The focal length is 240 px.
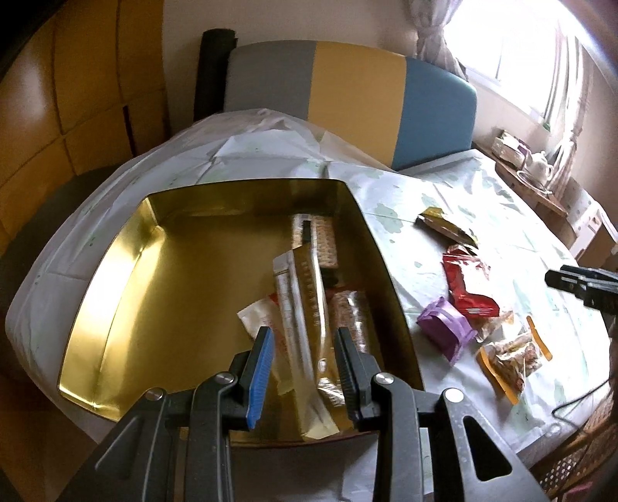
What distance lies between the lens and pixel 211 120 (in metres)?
0.724

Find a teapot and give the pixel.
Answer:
(541,166)

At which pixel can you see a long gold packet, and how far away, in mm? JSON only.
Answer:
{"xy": [305, 294], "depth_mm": 191}

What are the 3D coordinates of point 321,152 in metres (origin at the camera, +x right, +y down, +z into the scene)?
(0.065, -0.413, 0.765)

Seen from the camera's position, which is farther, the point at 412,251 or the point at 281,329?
the point at 412,251

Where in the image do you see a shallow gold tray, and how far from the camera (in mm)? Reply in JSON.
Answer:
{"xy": [116, 278], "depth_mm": 205}

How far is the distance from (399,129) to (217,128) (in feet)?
2.315

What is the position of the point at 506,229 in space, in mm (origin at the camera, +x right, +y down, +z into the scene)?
(456, -89, 384)

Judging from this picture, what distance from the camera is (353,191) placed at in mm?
375

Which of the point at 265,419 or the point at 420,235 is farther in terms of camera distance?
the point at 420,235

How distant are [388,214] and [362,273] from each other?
158 mm

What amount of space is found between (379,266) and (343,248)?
0.072 metres

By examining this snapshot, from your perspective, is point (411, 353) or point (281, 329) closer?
point (411, 353)

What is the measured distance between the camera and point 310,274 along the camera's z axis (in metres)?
0.203

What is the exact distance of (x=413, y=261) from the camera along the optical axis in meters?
0.281

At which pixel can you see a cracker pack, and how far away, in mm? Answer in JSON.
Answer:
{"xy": [321, 239], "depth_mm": 253}

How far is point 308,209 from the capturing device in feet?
1.017

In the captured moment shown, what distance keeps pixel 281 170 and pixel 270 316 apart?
30.2 centimetres

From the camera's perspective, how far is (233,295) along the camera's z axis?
0.227m

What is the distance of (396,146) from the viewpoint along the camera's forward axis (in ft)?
2.784

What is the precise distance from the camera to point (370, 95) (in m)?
0.730
